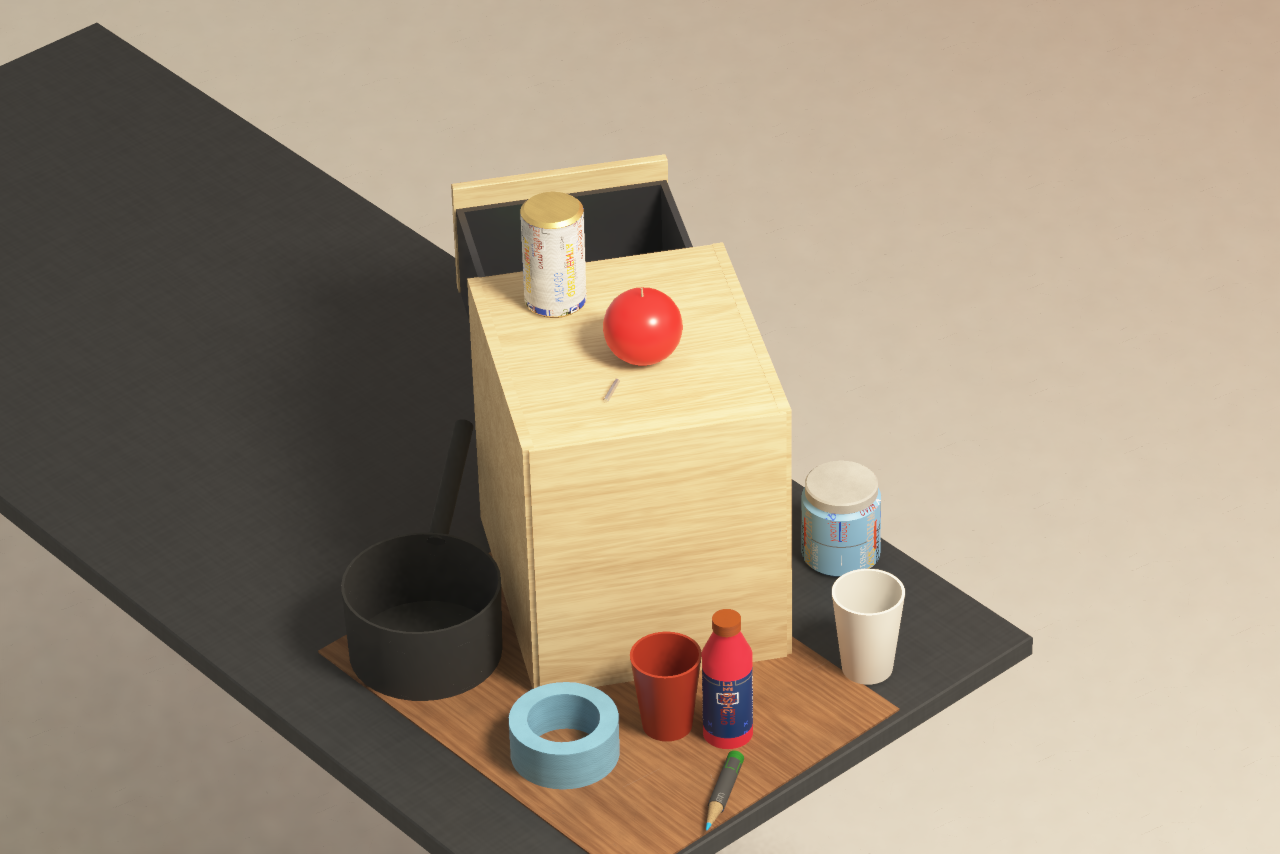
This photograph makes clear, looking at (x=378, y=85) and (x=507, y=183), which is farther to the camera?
(x=378, y=85)

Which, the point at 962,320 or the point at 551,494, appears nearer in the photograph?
the point at 551,494

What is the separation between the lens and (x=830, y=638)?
4682 mm

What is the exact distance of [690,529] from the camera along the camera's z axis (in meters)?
4.523

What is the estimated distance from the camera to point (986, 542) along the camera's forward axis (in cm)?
607.5

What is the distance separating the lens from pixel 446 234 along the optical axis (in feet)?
21.997

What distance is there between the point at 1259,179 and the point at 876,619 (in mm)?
2412

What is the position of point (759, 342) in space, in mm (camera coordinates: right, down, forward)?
(125, -89, 4557)

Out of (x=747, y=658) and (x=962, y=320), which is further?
(x=962, y=320)

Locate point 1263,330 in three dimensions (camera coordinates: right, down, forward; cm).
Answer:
(92.6, -14.3, 645.9)

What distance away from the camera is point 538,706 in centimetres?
453.7

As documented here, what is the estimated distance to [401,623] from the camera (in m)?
4.708

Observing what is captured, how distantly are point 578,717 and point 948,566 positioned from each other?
1.561 meters

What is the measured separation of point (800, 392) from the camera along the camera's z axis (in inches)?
250.47

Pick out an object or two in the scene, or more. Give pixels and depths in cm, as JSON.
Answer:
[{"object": "jar", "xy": [841, 518], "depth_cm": 471.0}, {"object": "pot", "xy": [425, 603], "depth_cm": 473.4}]

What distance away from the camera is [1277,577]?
600.0cm

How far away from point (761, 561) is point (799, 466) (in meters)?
1.658

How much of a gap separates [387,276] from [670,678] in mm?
935
